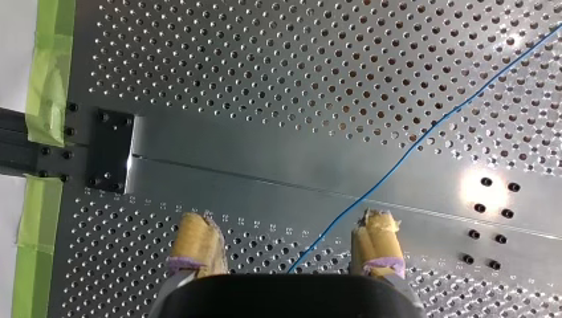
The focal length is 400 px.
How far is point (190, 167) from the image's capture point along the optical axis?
0.49 meters

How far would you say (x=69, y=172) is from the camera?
0.51 m

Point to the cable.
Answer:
[410,151]

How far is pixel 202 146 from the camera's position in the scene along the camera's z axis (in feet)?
1.58

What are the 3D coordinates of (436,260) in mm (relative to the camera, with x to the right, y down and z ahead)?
(177, 104, 461)

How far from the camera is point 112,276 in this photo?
20.05 inches

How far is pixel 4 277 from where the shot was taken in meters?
0.53

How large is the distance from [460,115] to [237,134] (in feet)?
0.83

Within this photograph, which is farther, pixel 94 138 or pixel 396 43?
pixel 94 138

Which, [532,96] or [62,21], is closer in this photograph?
[532,96]

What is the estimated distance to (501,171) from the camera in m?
0.44

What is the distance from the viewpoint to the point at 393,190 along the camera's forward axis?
0.46m

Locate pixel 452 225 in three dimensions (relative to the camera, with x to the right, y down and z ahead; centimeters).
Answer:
(19.3, 6.3, 45.5)

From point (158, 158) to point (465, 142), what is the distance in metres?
0.36

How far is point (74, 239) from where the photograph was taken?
1.678ft

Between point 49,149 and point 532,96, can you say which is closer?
point 532,96

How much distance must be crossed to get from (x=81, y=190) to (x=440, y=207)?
1.431 feet

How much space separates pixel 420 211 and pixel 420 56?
17.5cm
